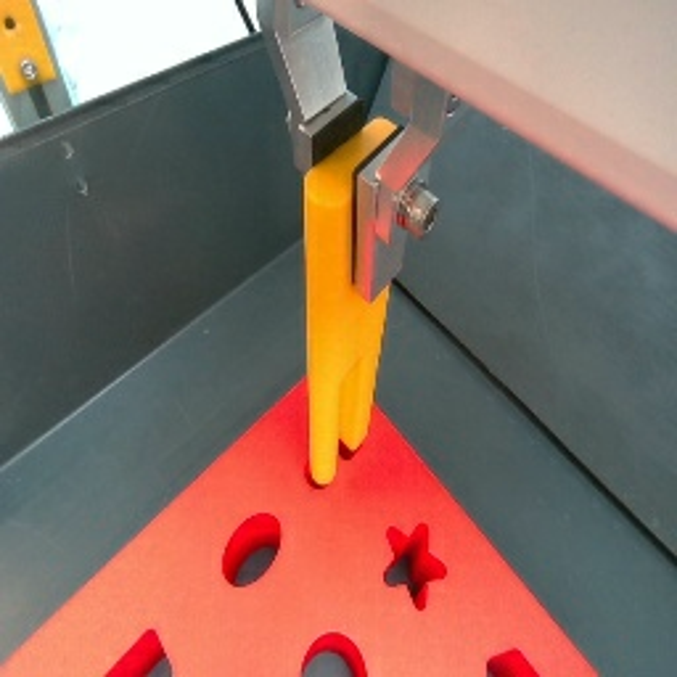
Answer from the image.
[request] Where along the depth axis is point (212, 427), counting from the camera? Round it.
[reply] 33 centimetres
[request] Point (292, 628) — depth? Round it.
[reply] 22 centimetres
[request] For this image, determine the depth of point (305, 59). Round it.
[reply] 12 centimetres
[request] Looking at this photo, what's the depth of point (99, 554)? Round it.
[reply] 28 centimetres
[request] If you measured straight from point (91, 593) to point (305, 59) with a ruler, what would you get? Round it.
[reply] 23 centimetres
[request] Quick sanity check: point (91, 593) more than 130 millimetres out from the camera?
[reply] yes
